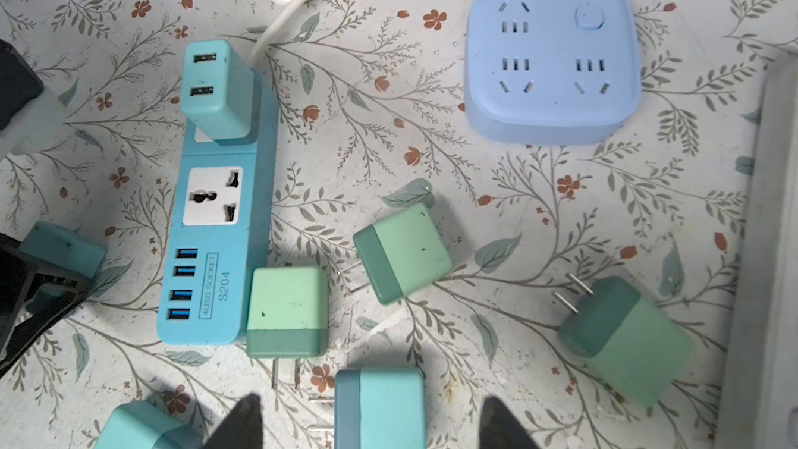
Input: If the teal plug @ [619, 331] switched sides relative to the gripper, would it end up on the camera's right?
Output: no
Input: To bring the square blue socket block @ [381, 426] horizontally closer to the teal plug, is moving it leftward in the image the wrong way?
Output: yes
